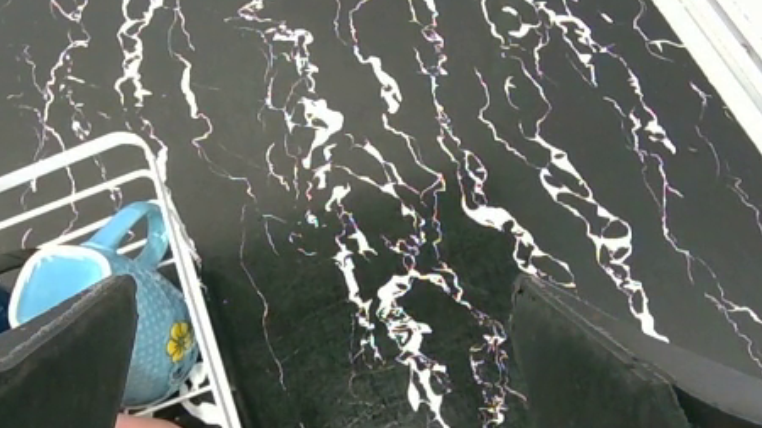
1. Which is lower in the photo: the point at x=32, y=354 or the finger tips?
In the photo, the point at x=32, y=354 appears lower than the finger tips.
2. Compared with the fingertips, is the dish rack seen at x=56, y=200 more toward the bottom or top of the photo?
The dish rack seen at x=56, y=200 is closer to the top edge than the fingertips.
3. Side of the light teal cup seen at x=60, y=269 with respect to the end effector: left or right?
Left, judging by the image.
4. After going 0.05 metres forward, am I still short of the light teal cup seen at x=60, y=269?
yes
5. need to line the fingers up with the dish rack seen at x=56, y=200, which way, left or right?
I'd say left.
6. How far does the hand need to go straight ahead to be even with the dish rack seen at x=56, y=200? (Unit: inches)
Something like 9.5 inches.
